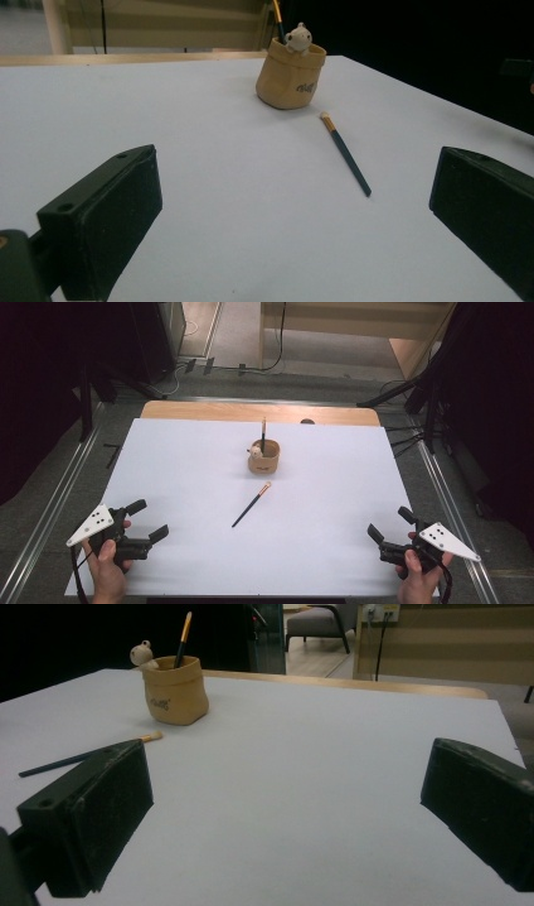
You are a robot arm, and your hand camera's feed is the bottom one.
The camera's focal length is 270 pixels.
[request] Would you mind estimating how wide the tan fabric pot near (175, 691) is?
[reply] 8.0 centimeters
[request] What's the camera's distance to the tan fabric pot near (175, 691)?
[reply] 34.6 centimeters
